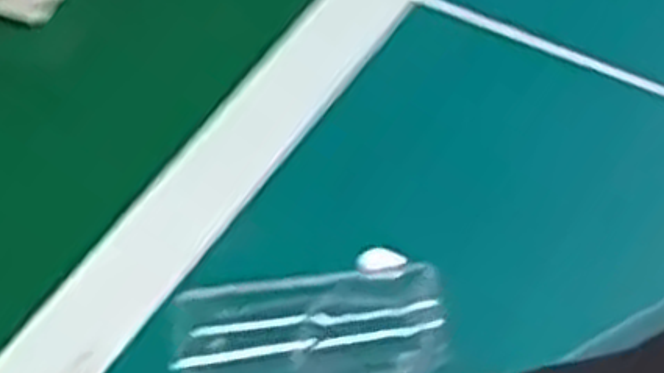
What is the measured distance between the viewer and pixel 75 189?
0.75m

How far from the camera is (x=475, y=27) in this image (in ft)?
1.91

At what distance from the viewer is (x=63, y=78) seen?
735 mm

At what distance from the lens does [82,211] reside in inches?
29.74

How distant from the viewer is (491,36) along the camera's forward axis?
579 millimetres

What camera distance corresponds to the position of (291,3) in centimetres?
164.1

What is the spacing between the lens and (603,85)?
1.824 ft

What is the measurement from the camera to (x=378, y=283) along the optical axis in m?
0.48
